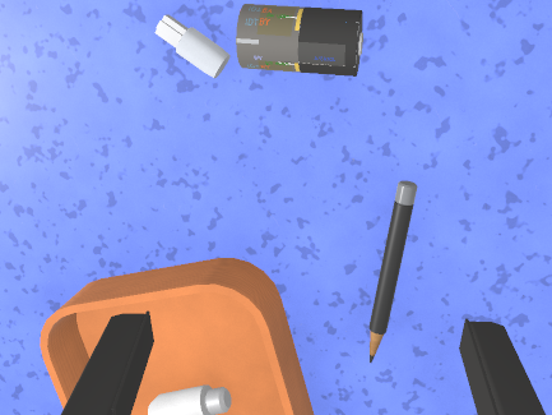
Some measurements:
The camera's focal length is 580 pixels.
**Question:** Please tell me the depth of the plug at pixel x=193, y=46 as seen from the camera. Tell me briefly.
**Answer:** The depth is 315 mm.

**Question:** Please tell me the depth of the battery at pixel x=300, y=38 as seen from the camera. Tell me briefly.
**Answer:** The depth is 283 mm.

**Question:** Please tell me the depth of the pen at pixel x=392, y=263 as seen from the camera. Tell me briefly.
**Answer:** The depth is 335 mm.

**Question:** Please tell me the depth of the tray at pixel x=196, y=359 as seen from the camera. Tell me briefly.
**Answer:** The depth is 394 mm.

